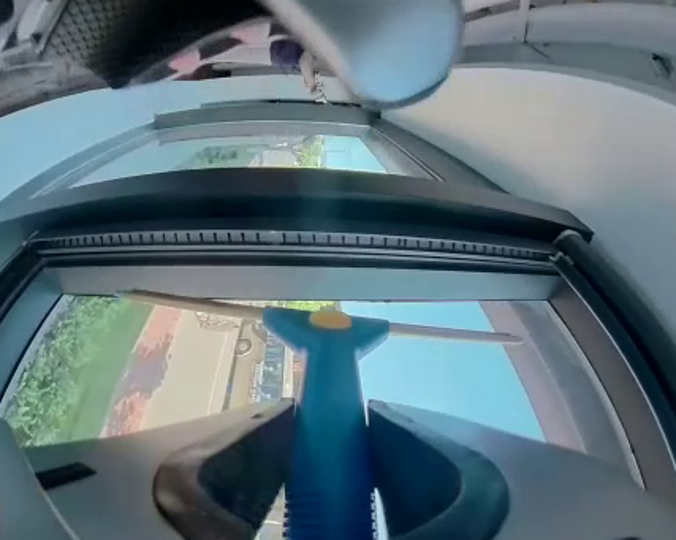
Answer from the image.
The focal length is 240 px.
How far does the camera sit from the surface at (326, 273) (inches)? 9.7
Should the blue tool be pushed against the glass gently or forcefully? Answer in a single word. Gently
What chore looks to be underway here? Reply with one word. Cleaning
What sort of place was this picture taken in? It was taken indoors beside a window that looks out on greenery, pavement and a vehicle.
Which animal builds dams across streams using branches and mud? Beavers build dams out of branches and mud.
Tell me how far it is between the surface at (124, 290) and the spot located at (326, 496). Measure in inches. 12.0
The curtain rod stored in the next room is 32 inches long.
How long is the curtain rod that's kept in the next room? The curtain rod is 32 inches long.
